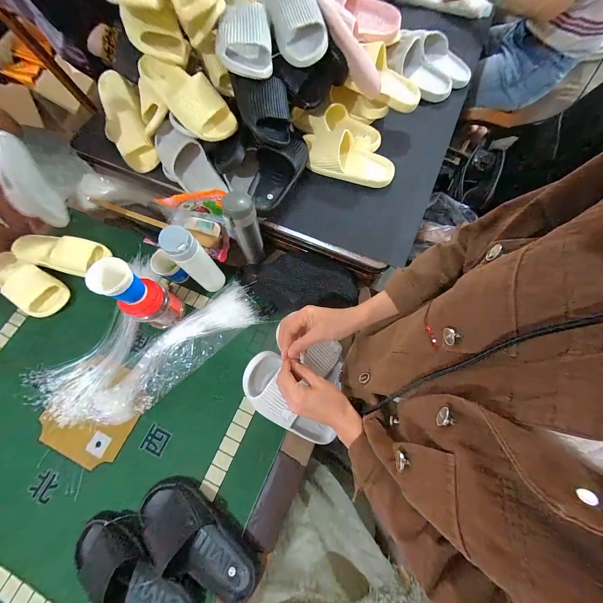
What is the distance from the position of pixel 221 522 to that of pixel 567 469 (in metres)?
0.615

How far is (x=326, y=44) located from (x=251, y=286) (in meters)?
0.557

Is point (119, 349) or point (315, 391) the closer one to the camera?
point (315, 391)

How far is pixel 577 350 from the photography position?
15.4 cm

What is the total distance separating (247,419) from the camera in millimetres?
595

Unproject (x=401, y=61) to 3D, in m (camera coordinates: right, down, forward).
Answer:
(0.303, -0.729, 0.770)

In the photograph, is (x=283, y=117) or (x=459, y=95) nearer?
(x=283, y=117)

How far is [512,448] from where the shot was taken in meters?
0.151

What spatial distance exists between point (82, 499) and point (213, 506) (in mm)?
295

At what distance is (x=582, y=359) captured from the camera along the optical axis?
15.0 centimetres

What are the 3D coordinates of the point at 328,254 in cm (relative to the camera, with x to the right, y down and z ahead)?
(6.9, -11.8, 64.0)

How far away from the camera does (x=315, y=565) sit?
0.607 m

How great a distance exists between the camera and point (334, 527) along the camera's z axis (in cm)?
63.3

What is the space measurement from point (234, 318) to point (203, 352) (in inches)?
4.58

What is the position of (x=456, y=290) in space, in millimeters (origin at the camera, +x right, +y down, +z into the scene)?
(148, -11, 242)

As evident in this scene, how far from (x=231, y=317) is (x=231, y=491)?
1.268 feet

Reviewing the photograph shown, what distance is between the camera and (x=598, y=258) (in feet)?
0.502

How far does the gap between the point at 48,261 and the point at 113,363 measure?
1.156 ft

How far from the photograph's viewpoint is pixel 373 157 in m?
0.672

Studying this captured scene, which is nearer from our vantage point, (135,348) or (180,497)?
(180,497)

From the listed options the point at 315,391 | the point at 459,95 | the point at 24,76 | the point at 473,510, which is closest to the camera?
the point at 473,510

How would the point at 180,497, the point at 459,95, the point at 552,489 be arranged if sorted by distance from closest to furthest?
the point at 552,489
the point at 180,497
the point at 459,95

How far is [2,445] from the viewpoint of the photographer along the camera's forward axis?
58.5 cm
